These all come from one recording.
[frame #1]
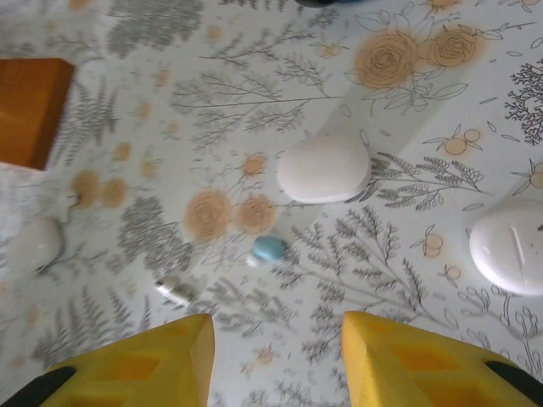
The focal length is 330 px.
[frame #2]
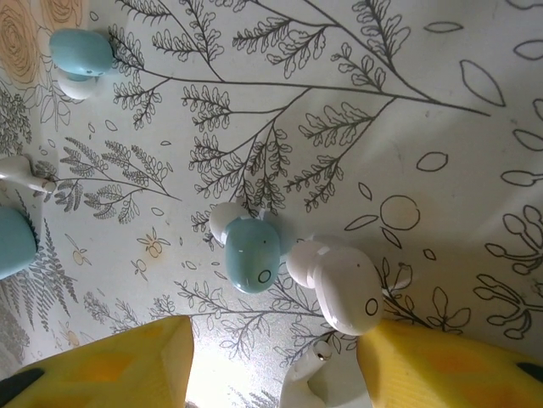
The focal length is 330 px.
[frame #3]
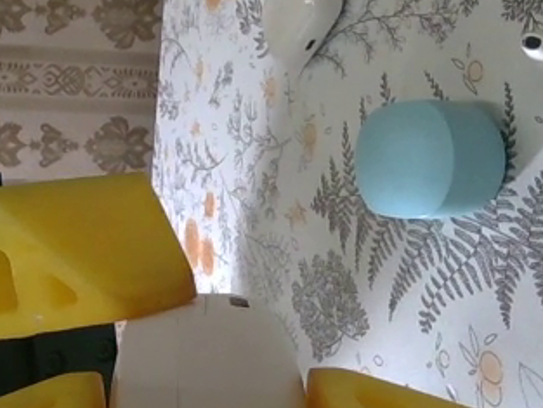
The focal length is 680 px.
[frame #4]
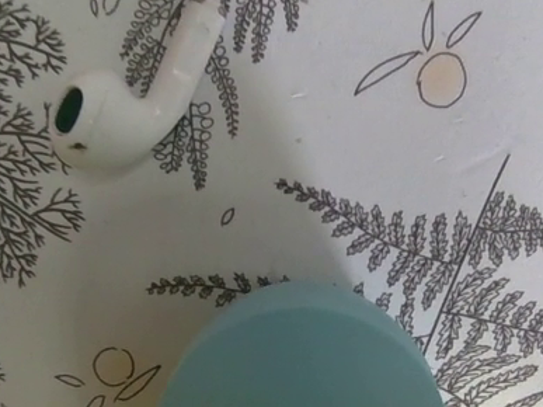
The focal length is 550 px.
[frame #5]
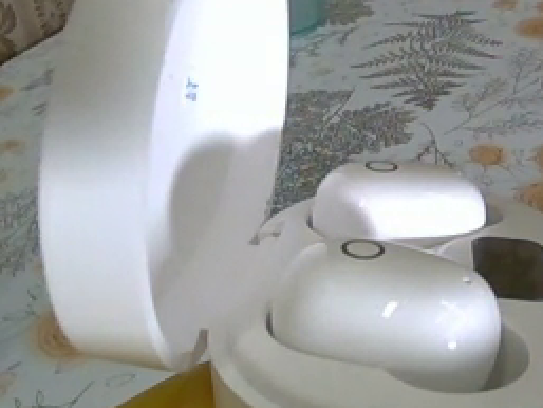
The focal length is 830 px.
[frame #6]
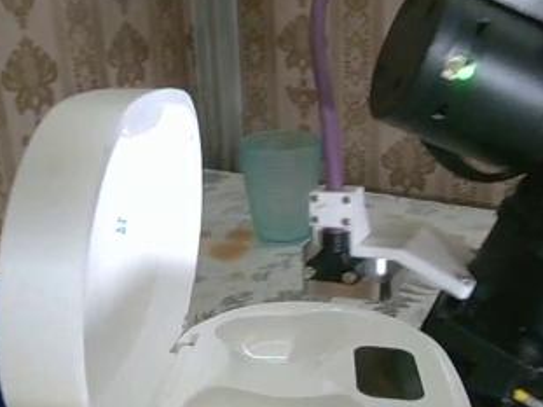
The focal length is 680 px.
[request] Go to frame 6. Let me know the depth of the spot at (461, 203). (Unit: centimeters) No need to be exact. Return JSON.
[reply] {"estimate_cm": 81}
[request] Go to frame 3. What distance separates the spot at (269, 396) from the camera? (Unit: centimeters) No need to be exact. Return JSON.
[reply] {"estimate_cm": 9}
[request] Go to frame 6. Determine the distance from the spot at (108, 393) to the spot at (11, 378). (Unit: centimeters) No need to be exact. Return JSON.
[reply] {"estimate_cm": 2}
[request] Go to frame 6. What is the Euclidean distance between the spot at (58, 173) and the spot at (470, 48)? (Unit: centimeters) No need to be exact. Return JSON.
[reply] {"estimate_cm": 18}
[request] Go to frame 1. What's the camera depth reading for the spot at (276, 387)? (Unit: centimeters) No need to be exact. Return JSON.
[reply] {"estimate_cm": 22}
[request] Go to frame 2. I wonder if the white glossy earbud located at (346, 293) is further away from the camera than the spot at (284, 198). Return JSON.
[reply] {"estimate": false}
